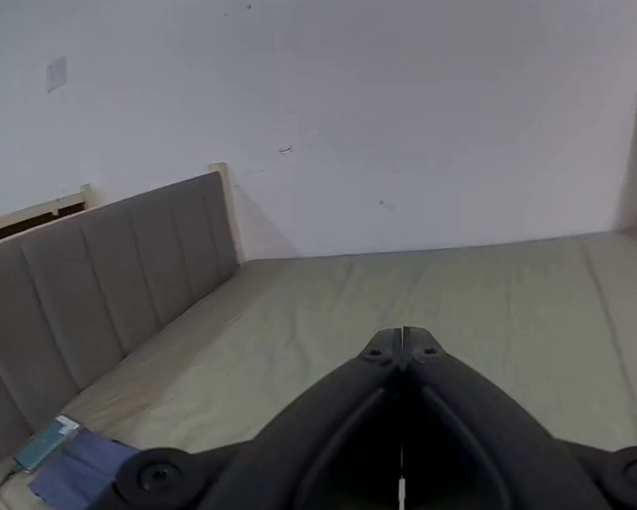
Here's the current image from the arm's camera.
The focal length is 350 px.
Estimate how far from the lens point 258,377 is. 68.7 centimetres
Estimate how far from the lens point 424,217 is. 113.7 centimetres
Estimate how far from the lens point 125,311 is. 83.3 centimetres
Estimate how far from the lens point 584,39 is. 74.2 centimetres
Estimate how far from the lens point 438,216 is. 112.2 centimetres
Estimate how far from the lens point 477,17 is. 83.8 centimetres
